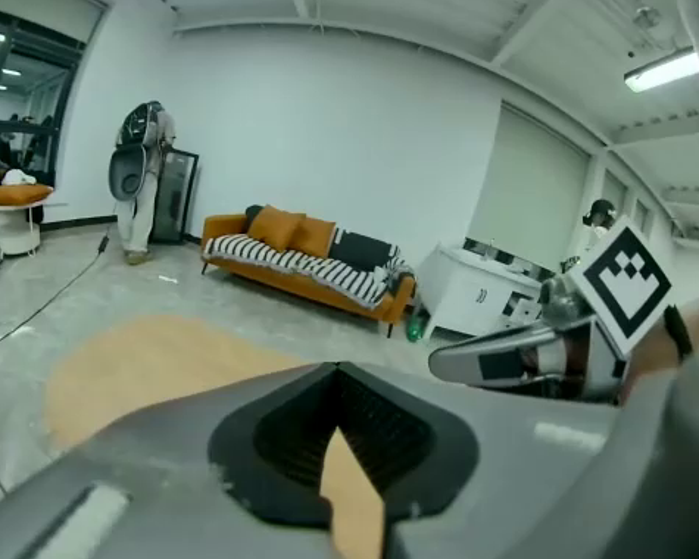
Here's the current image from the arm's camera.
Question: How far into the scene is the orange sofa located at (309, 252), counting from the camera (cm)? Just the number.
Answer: 180.8

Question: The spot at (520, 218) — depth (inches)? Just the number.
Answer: 75.8

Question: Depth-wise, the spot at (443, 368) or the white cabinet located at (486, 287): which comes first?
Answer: spot at (443, 368)

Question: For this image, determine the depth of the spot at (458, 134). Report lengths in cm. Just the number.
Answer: 164.8

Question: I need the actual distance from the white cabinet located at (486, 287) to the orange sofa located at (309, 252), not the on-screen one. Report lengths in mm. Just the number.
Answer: 1478

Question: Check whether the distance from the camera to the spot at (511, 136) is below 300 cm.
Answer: yes

